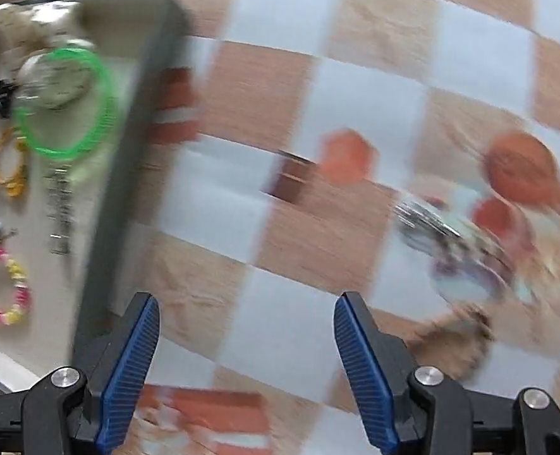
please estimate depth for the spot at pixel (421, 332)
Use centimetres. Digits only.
19.8
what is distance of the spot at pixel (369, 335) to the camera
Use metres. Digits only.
0.097
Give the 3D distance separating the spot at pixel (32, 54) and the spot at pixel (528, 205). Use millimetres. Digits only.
352
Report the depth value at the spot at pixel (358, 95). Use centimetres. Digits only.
21.2
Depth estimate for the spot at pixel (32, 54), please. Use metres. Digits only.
0.230
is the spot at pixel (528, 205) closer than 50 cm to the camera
yes
